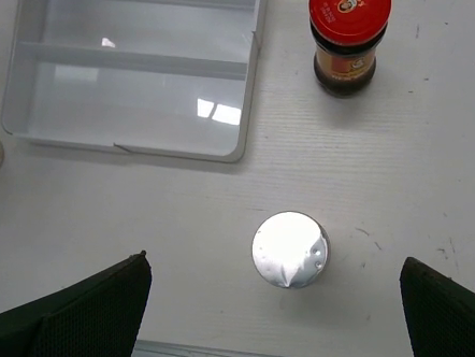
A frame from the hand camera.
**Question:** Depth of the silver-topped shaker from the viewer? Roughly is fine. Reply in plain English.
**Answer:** The silver-topped shaker lies at roughly 12 inches from the camera.

